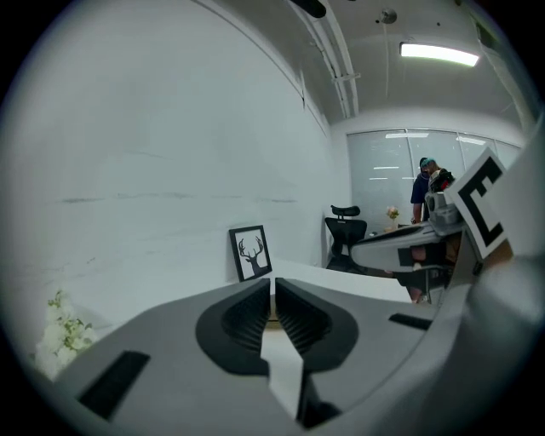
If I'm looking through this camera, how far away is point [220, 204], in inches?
16.5 inches
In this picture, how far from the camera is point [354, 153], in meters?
1.947 meters
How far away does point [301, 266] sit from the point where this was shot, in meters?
0.574 meters
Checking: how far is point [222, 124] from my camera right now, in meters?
0.392 meters
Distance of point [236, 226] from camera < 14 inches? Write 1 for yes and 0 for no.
0
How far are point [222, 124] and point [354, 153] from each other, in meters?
2.416 meters
